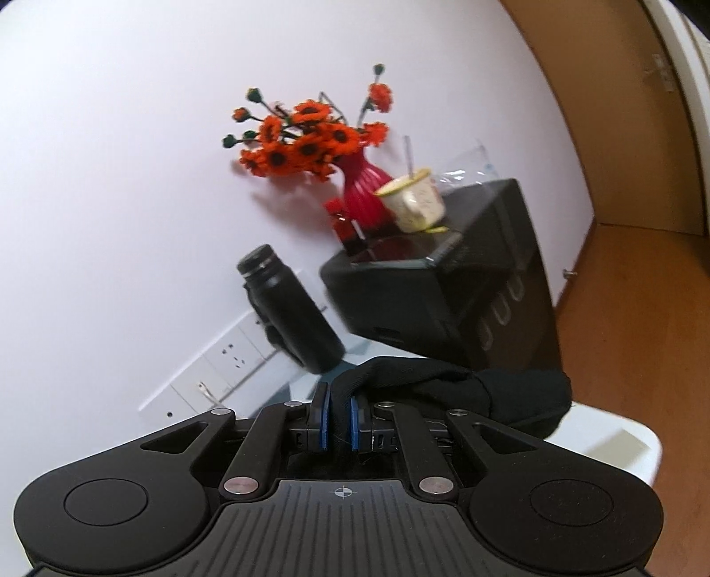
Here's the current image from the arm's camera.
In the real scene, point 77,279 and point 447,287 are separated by 58.2 cm, point to point.
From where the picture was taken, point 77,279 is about 42.3 cm away.
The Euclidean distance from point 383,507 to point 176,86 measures 70.4 cm.
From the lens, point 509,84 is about 105.6 cm away.
